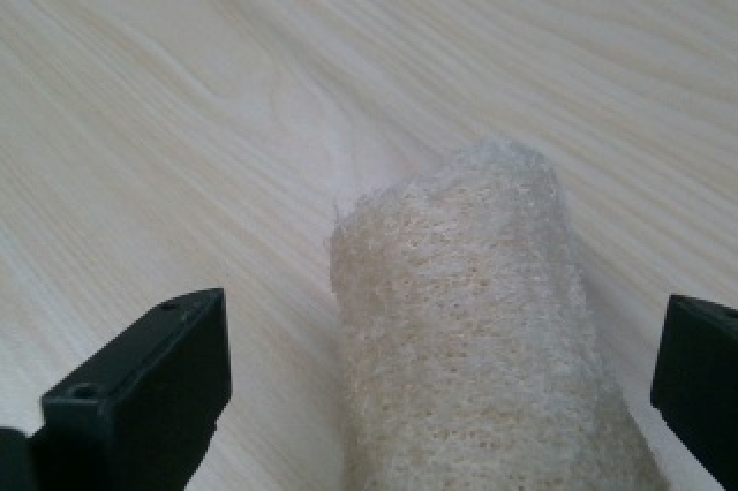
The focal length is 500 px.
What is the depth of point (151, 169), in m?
0.176
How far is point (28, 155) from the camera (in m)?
0.179
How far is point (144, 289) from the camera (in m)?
0.158
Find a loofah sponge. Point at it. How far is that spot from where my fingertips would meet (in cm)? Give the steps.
Where the fingertips would meet: pixel (430, 305), depth ≈ 11.2 cm
Loofah sponge: pixel (501, 464), depth ≈ 8.0 cm
Ahead = object depth - fingertip depth = 8.0 - 11.2 = -3.2 cm
Right of the fingertips ≈ 0.9 cm
Down from the fingertips ≈ 2.4 cm
Distance = sqrt(ahead^2 + right^2 + down^2) = sqrt((-3.2)^2 + 0.9^2 + 2.4^2) = 4.1 cm
